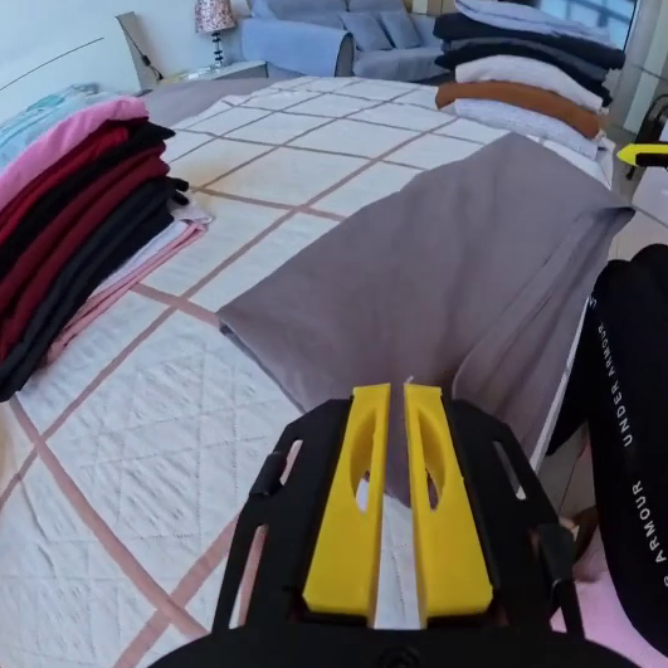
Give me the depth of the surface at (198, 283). 37.1 cm
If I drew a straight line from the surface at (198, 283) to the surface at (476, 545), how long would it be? 37.0 cm
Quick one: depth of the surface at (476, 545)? 6.1 cm
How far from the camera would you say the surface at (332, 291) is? 31.5 cm
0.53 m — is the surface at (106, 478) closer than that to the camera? Yes
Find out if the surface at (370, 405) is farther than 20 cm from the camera No
